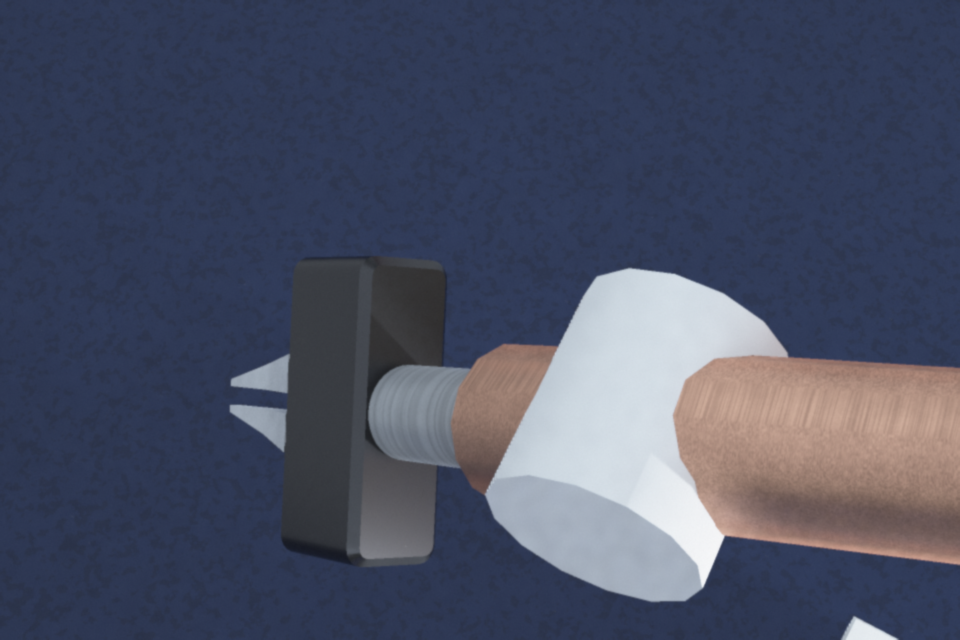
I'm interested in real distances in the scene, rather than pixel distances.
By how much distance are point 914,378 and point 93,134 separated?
180.1 centimetres

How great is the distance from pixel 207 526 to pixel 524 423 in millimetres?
1409

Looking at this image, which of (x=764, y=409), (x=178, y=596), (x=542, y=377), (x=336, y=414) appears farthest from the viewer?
(x=178, y=596)

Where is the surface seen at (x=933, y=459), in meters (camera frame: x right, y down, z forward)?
(0.139, 0.043, 0.526)

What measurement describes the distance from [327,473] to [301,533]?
3.3 centimetres

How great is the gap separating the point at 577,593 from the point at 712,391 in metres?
1.373

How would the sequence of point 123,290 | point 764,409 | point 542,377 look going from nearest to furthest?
point 764,409
point 542,377
point 123,290

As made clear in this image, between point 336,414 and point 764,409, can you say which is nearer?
point 764,409

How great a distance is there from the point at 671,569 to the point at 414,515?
0.565ft

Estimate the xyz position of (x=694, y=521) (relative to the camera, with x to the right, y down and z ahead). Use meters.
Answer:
(0.071, 0.067, 0.570)

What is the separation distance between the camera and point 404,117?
2.227 metres

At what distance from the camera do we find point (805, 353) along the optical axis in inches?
81.24

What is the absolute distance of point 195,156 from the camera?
2.196 m

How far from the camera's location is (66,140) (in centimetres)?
220.6

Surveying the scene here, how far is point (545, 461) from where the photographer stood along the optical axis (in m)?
0.571

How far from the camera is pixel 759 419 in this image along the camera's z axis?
1.830 ft

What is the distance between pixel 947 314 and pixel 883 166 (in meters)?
0.223

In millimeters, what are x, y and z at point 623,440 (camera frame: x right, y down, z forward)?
(48, 40, 568)

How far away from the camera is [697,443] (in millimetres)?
568

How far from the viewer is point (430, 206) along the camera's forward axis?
2.161 meters

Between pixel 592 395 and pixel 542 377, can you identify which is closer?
pixel 592 395

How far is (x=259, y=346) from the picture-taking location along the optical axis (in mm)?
2063

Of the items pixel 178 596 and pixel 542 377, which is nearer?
pixel 542 377
